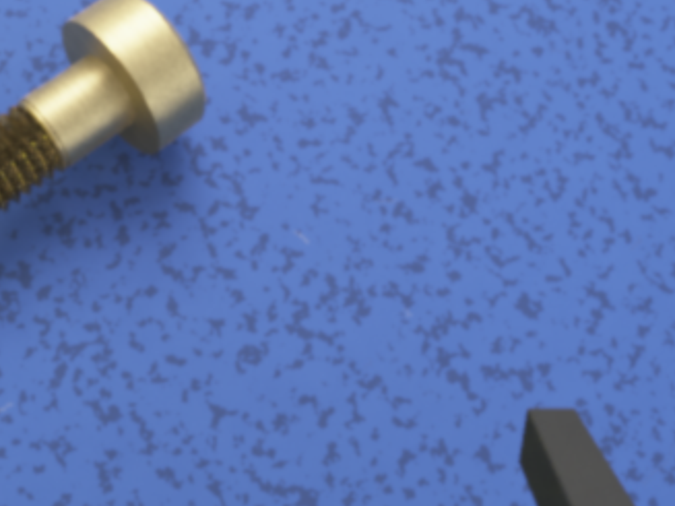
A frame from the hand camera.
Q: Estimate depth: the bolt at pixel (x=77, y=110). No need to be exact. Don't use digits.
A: Two hundred twenty-seven millimetres
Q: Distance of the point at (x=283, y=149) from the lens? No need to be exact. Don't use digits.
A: Two hundred sixty-five millimetres
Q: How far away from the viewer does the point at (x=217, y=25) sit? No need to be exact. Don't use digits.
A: Two hundred seventy-four millimetres
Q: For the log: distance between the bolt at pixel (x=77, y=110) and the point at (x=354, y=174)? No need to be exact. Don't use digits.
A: Seventy-six millimetres
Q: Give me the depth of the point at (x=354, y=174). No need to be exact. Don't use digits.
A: Two hundred sixty-seven millimetres
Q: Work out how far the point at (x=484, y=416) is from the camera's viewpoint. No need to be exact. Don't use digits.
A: Two hundred fifty-one millimetres
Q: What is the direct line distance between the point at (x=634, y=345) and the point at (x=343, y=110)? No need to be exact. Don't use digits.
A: Ninety-five millimetres
